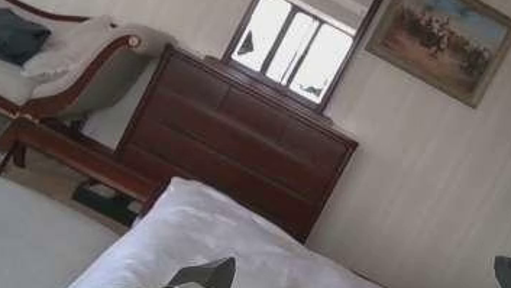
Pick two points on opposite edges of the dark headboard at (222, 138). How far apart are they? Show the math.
Physical size: about 113.0 cm
Opposite edges: (142, 98), (329, 192)
Size in the image = sqrt((329 - 142)^2 + (192 - 98)^2) = 209 px
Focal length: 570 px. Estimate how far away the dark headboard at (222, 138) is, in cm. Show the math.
Depth = focal length * physical size / size in the image = 570 * 113.0 / 209 = 308.2 cm
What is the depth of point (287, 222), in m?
3.169
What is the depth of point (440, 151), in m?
3.659
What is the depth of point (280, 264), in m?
1.397
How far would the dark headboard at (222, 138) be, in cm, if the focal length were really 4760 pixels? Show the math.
Depth = focal length * physical size / size in the image = 4760 * 113.0 / 209 = 2573.6 cm
